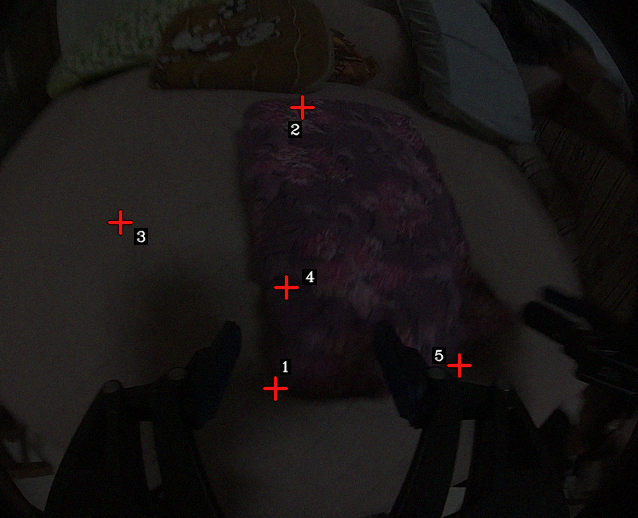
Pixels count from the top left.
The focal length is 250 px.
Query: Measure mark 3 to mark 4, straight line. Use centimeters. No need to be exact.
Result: Somewhere around 18 centimeters.
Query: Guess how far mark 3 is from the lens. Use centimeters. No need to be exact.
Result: Roughly 19 centimeters from the viewpoint.
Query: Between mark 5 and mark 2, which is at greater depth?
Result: Mark 2 is the farther one.
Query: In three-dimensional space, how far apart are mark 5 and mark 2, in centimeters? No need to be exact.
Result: My estimate is 31 centimeters.
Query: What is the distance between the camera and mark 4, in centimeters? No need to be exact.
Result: It's roughly 15 centimeters from the lens.
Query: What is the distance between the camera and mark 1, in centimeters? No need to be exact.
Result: I'd say 15 centimeters.
